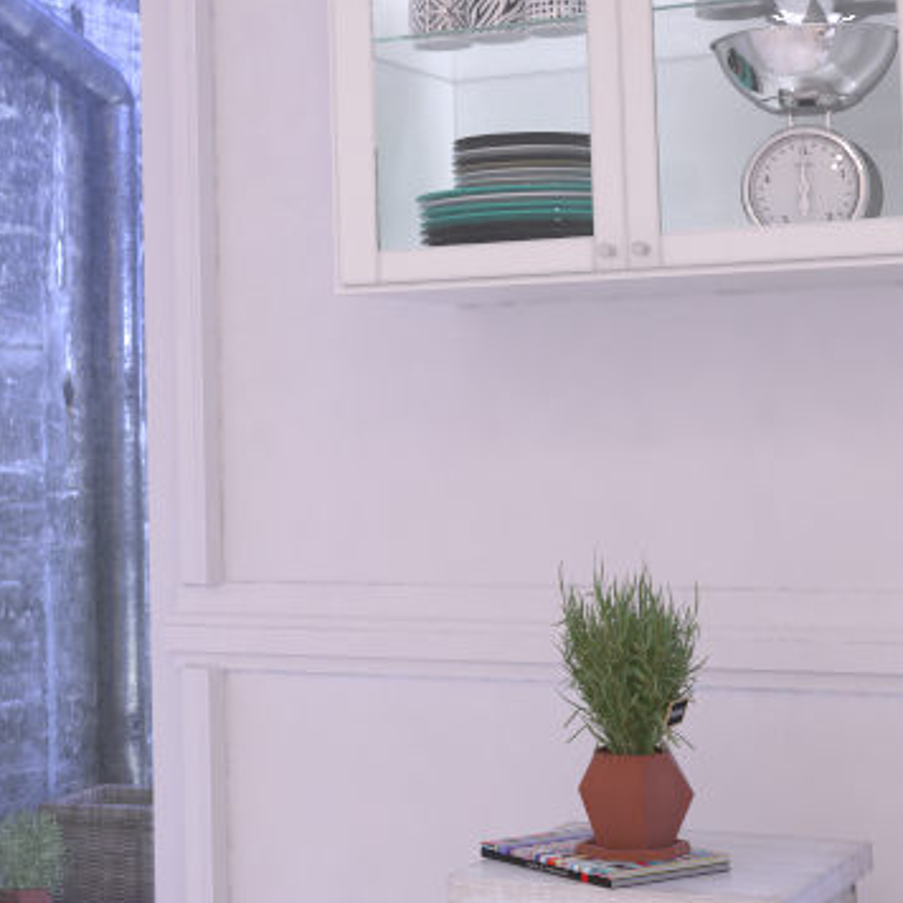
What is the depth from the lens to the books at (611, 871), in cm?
268.2
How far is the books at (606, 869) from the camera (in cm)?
268.1
